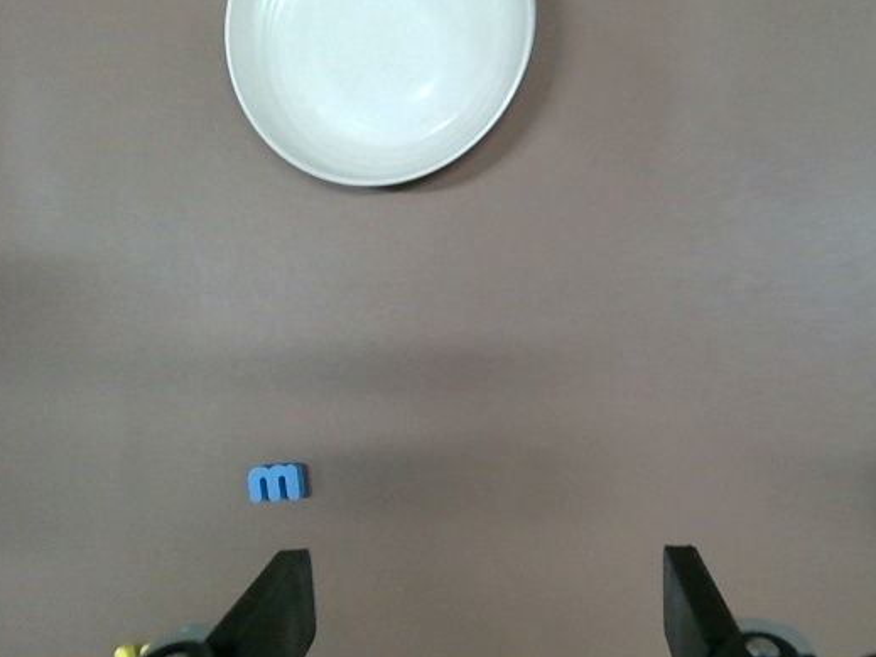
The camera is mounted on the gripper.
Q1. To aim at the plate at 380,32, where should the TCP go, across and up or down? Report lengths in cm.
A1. left: 8.4 cm / up: 21.6 cm

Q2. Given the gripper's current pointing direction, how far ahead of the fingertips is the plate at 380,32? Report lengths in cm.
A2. 28.3 cm

